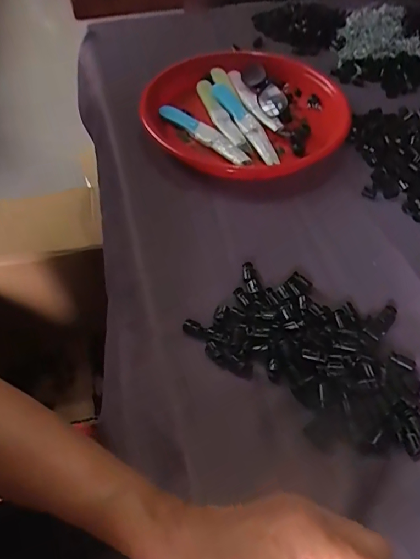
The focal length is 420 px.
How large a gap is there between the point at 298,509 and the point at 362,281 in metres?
0.234

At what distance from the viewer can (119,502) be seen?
23.9 centimetres

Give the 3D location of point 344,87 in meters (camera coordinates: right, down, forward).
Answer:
(0.196, -0.280, 0.617)

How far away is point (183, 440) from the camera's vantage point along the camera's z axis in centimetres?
32.2

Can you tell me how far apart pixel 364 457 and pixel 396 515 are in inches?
1.54

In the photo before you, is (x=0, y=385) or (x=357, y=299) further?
(x=357, y=299)

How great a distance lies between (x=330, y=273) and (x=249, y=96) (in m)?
0.293

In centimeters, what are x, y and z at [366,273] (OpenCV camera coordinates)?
(15.2, -0.6, 41.0)

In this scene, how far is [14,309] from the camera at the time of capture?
84.2 centimetres

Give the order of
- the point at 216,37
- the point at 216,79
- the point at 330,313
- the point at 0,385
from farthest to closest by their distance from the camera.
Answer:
1. the point at 216,37
2. the point at 216,79
3. the point at 330,313
4. the point at 0,385

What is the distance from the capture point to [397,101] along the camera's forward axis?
1.930 ft

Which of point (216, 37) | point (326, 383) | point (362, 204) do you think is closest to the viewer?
point (326, 383)

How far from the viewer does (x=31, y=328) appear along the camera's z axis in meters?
0.913

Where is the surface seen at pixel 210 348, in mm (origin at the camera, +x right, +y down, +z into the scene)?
(1, 58, 355)

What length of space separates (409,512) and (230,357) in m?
0.163

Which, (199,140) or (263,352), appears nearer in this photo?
(263,352)

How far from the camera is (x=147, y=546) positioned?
232mm

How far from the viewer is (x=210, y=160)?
48.9 cm

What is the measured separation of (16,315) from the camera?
0.861 meters

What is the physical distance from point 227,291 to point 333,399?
0.131 meters

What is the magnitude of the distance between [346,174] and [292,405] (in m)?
0.290

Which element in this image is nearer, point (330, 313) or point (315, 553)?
point (315, 553)

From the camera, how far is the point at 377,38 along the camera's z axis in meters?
0.638
